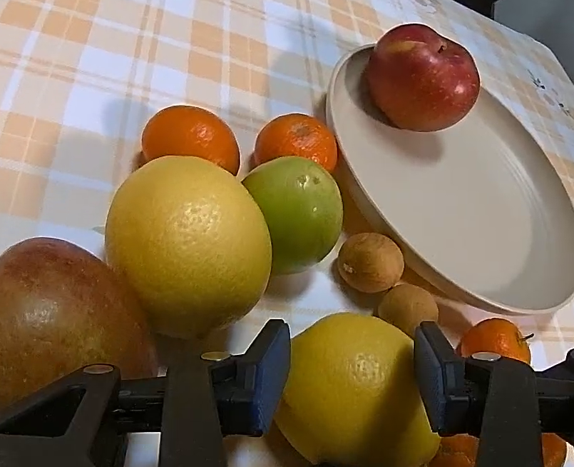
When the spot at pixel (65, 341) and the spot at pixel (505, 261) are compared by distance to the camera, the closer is the spot at pixel (65, 341).
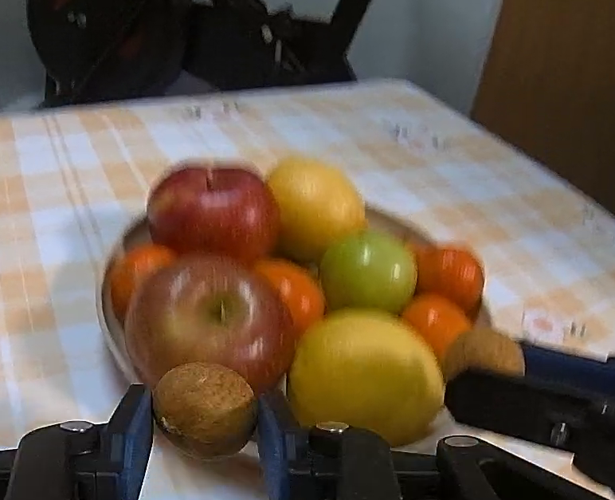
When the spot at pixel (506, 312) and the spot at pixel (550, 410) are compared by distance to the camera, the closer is the spot at pixel (550, 410).
